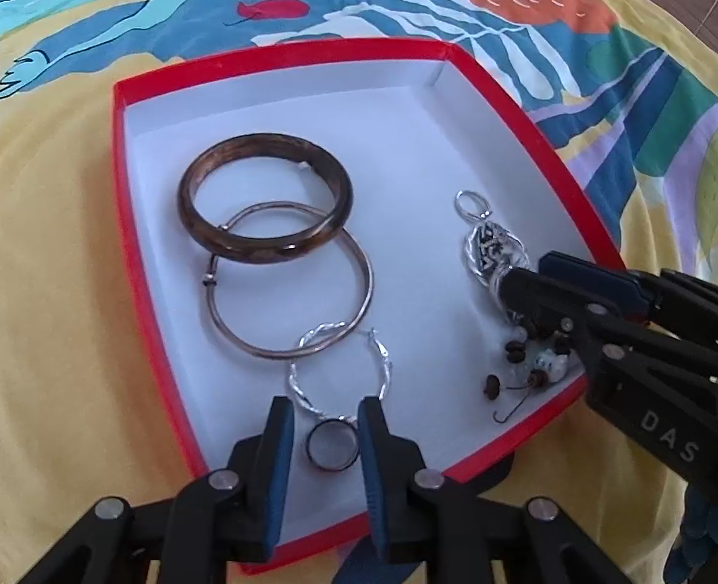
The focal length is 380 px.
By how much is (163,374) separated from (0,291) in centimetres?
11.1

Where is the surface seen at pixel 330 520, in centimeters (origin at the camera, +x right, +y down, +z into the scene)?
(-0.9, 8.1, 11.7)

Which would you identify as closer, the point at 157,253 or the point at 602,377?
the point at 602,377

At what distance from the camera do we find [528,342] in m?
0.164

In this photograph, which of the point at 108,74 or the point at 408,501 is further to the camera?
the point at 108,74

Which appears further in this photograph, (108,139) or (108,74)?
(108,74)

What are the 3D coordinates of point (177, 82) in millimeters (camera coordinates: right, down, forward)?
(-86, -104, 150)

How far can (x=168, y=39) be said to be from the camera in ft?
0.672

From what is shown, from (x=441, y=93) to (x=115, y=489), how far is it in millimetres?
274

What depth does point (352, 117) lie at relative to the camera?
0.651 ft

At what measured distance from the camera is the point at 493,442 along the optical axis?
0.385ft

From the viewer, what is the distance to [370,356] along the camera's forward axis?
0.147 meters

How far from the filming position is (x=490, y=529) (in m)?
0.066

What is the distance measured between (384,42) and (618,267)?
17.8 centimetres

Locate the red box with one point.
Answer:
[159, 288]

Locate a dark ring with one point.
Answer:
[330,444]

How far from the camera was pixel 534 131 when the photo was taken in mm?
185

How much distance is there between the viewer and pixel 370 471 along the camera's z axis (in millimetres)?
88

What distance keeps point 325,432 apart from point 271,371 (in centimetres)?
3.0
